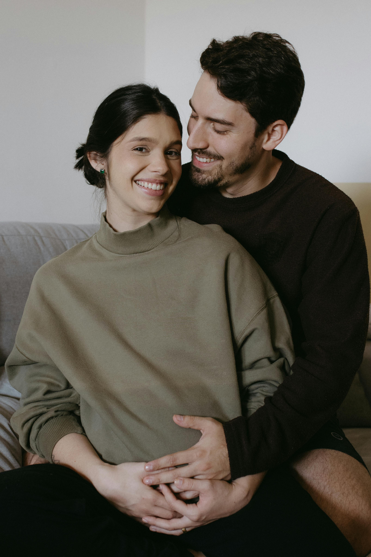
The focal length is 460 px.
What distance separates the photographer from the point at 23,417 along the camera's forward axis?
3.62 feet

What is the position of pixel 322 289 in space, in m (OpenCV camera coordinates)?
(0.37, 0.03, 1.22)

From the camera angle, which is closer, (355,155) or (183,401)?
(183,401)

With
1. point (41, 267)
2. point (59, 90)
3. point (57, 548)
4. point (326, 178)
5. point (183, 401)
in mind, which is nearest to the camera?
point (57, 548)

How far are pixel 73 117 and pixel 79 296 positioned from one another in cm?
174

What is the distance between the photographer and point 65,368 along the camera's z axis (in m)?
1.08

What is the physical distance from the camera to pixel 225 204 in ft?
4.63

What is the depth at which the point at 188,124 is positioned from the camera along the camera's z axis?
1425mm

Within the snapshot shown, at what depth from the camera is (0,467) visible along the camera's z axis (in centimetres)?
117

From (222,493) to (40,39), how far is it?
7.64ft

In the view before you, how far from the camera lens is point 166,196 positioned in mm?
1191

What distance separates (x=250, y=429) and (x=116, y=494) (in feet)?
1.04

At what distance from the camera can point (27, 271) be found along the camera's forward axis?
1.63 metres

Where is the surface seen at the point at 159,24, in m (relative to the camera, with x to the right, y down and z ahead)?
(-0.16, -1.60, 2.89)

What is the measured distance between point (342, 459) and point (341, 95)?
5.99 ft

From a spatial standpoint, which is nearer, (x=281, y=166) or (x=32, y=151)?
(x=281, y=166)

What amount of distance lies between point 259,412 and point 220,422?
90mm

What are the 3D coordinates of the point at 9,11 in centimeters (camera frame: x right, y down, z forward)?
(-85, -128, 220)

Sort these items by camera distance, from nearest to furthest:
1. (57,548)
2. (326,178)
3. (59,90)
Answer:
(57,548), (326,178), (59,90)

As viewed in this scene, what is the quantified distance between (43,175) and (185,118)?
982 mm

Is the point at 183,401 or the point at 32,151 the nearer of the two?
the point at 183,401

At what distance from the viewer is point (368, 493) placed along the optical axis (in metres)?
1.09

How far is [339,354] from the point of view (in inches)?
44.8
